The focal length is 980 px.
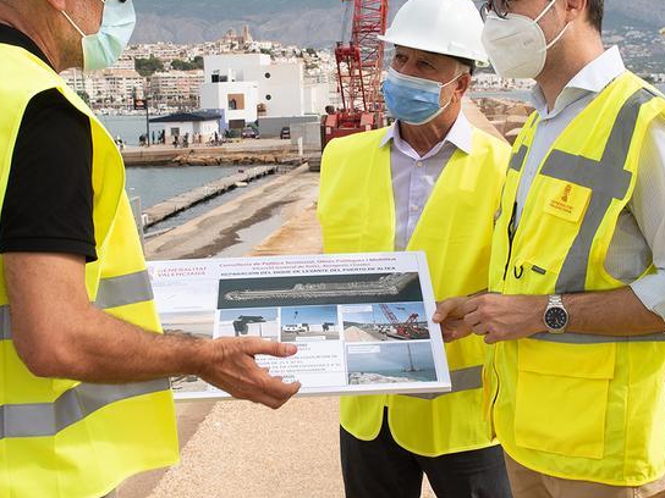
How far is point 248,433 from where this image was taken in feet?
20.2

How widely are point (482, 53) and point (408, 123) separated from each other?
33cm

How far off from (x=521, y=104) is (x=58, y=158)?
56569mm

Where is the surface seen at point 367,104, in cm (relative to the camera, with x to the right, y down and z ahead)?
(212, -871, 5919)

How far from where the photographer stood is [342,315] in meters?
2.57

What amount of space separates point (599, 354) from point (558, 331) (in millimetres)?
123

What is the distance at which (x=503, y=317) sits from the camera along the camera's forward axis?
2578 millimetres

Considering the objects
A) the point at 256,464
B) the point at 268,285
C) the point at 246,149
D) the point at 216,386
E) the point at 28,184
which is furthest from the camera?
the point at 246,149

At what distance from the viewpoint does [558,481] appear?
8.37 feet

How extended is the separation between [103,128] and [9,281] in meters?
0.33

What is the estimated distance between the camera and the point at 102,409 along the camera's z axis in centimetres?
200

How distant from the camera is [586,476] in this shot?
8.18 ft

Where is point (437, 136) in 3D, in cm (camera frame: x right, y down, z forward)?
(35, -38, 325)

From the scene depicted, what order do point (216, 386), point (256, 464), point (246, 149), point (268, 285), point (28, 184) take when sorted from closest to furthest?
point (28, 184)
point (216, 386)
point (268, 285)
point (256, 464)
point (246, 149)

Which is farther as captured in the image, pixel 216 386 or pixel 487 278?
pixel 487 278

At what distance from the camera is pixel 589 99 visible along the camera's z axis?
8.70 ft

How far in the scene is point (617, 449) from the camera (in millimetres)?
2456

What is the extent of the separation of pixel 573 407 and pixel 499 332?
0.27 metres

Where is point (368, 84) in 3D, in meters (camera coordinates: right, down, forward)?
(2.28, -10.25, 61.34)

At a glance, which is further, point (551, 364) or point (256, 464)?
point (256, 464)

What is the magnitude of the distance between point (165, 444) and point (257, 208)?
32627 mm

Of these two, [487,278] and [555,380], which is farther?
[487,278]

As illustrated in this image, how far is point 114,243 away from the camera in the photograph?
2086 mm
